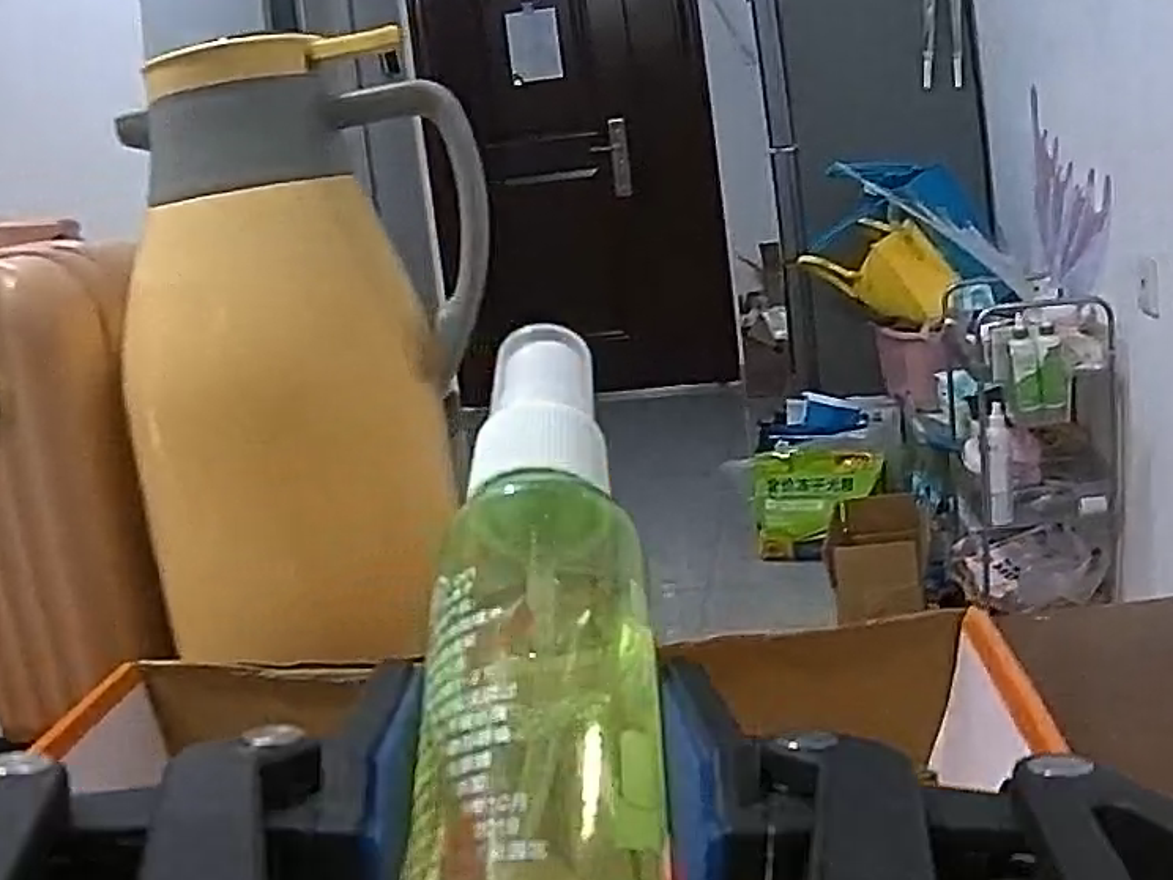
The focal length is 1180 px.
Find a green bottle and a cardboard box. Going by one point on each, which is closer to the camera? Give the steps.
Green bottle: at (539, 771), depth ≈ 11.7 cm
Cardboard box: at (882, 536), depth ≈ 208.6 cm
Compare the depths: 11.7 < 208.6
Closer to the camera: green bottle
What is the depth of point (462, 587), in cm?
14.3
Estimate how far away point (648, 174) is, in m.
4.57
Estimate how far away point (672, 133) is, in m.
4.52
